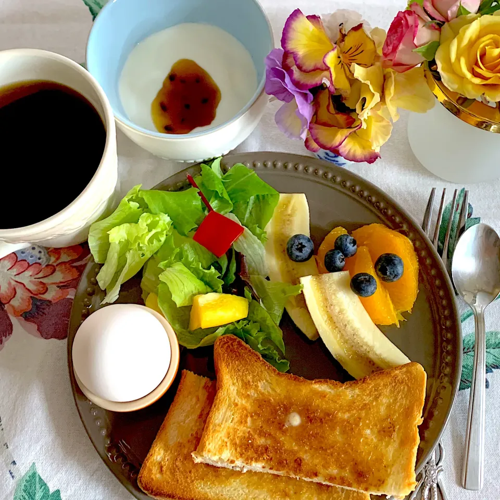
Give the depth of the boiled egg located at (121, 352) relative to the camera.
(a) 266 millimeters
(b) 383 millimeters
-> (b) 383 millimeters
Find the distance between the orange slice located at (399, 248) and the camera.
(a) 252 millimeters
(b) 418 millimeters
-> (b) 418 millimeters
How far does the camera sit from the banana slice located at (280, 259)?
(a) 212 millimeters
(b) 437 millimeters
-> (b) 437 millimeters
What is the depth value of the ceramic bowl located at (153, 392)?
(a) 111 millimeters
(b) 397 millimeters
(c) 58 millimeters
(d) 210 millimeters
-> (b) 397 millimeters
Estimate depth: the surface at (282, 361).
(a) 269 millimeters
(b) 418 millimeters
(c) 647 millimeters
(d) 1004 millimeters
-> (b) 418 millimeters
